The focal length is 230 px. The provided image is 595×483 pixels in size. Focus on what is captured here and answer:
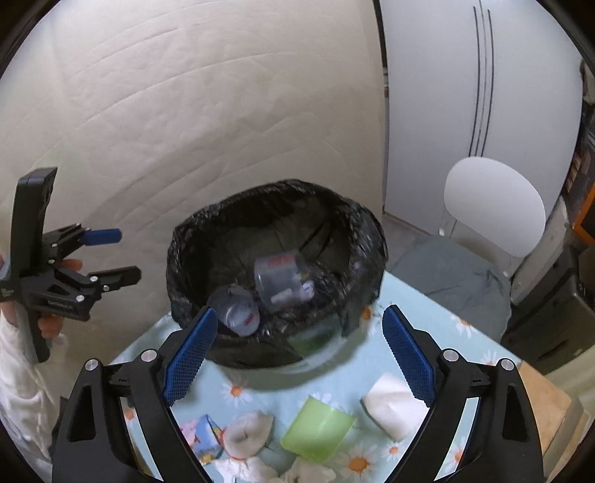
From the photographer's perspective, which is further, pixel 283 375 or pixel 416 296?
pixel 416 296

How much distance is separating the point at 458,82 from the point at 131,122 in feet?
3.800

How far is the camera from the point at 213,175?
40.5 cm

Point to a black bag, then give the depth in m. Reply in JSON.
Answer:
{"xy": [367, 238], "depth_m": 0.212}

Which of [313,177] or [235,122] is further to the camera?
[313,177]

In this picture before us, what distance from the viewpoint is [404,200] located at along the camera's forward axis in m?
1.291

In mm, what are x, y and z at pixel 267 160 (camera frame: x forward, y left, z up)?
(475, 64, 189)

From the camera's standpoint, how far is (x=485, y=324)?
504mm

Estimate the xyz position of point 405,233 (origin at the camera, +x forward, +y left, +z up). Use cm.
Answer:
(138.8, -71.6, 8.9)

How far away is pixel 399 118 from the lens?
974 mm

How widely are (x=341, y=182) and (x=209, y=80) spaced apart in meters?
0.503

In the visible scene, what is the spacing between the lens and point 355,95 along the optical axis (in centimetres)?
55.7

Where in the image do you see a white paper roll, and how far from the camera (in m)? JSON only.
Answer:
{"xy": [390, 405], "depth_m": 0.220}

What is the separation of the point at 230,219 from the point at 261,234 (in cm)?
6.6

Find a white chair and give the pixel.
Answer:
(495, 207)

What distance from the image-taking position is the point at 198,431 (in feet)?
0.815

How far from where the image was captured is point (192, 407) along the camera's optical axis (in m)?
0.285

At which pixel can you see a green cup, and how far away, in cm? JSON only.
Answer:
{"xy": [316, 431], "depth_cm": 23.2}

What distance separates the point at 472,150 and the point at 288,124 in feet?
3.012

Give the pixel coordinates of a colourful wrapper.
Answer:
[200, 438]

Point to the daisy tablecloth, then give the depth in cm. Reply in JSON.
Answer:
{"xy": [238, 390], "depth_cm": 30.3}

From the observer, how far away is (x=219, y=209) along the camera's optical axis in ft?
1.061

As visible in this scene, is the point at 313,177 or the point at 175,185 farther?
the point at 313,177
